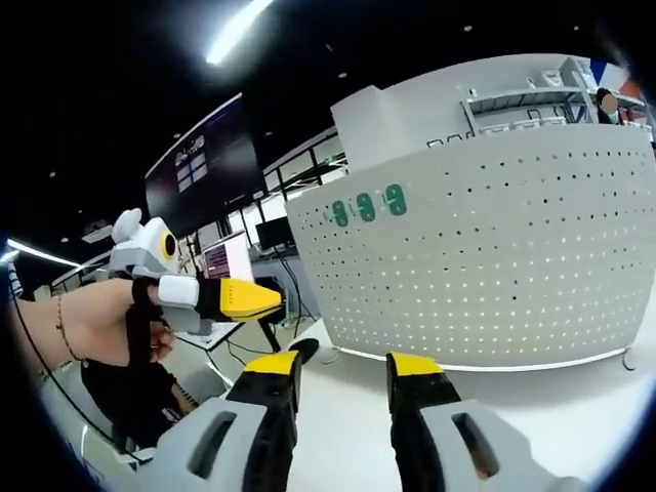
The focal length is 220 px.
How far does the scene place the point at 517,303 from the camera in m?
0.23

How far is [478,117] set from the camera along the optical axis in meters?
1.80

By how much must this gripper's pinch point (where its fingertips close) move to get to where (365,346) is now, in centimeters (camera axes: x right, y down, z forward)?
(4.1, 15.1, 31.0)

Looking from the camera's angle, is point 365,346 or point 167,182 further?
point 167,182

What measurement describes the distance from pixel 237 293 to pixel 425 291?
0.27m

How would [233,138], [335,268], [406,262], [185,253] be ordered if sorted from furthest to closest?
[185,253] > [233,138] > [335,268] > [406,262]

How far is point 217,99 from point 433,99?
2.60 m

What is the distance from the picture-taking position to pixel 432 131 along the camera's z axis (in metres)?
2.23

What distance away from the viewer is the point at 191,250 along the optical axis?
3697 millimetres

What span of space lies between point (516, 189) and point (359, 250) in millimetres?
260

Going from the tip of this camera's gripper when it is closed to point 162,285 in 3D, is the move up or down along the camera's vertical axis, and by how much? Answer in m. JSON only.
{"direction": "up", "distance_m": 0.032}

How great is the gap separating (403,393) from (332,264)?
1.136 ft

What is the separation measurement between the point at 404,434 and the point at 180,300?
15.4 centimetres

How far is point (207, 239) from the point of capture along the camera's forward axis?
3.84m

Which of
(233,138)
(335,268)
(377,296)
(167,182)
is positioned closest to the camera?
(377,296)

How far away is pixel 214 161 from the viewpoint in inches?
20.86

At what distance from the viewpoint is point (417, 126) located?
7.521 ft

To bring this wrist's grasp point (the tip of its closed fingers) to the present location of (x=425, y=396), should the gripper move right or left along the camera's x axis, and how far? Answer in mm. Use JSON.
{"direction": "right", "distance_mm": 20}

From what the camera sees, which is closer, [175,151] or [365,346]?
[365,346]

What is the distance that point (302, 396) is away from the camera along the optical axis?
0.37m

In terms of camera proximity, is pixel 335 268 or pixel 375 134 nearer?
pixel 335 268

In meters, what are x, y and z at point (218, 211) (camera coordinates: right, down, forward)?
(-0.370, -0.123, 0.574)

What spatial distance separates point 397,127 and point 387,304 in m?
2.76

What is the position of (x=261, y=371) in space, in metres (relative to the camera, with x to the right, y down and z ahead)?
(-0.035, 0.052, 0.080)

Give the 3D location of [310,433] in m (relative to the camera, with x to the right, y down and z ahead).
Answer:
(-0.053, 0.307, 0.270)

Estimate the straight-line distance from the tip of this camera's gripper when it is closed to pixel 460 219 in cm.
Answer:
21.0

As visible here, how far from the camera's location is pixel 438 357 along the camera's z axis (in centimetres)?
33.4
